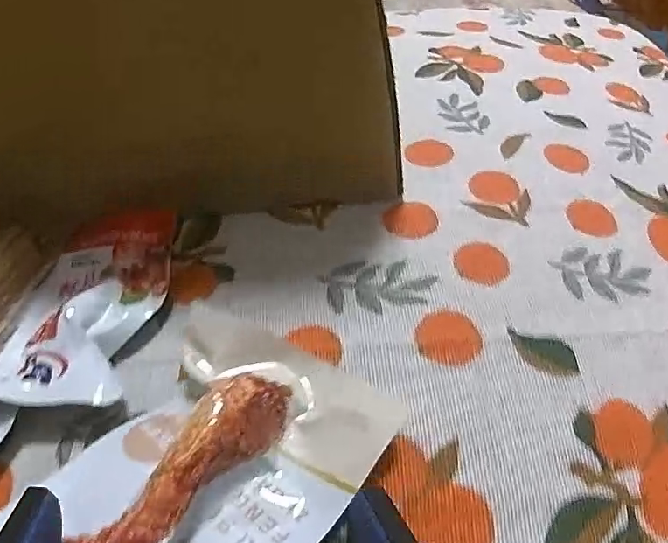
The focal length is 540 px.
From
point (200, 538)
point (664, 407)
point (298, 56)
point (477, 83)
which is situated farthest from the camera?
point (477, 83)

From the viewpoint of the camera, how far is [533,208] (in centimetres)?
19.5

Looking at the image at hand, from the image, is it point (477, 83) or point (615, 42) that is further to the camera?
point (615, 42)

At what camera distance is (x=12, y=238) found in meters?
0.18

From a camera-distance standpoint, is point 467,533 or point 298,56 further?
point 298,56

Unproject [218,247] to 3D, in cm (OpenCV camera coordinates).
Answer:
(-4.3, -0.9, 19.9)

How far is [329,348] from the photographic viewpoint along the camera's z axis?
160mm

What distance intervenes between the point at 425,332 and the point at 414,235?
1.70 inches

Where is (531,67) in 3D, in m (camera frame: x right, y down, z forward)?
(0.117, -0.117, 0.279)

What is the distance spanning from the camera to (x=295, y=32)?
0.15 m

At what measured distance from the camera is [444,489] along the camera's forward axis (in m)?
0.12

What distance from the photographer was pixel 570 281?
16.8 centimetres

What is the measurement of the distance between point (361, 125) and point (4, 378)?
0.477ft

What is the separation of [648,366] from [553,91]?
0.17 m

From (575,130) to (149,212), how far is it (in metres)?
0.20

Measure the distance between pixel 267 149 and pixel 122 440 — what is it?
0.11 metres

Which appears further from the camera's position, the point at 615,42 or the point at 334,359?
the point at 615,42

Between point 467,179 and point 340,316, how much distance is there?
0.278 ft

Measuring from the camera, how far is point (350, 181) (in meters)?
0.20

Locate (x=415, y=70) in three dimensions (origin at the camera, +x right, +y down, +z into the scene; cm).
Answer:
(5.0, -11.2, 28.5)

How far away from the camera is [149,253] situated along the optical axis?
182 millimetres

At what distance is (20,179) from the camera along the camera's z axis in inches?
7.52

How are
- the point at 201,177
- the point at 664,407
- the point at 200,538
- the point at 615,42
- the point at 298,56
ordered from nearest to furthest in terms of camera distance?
the point at 200,538, the point at 664,407, the point at 298,56, the point at 201,177, the point at 615,42
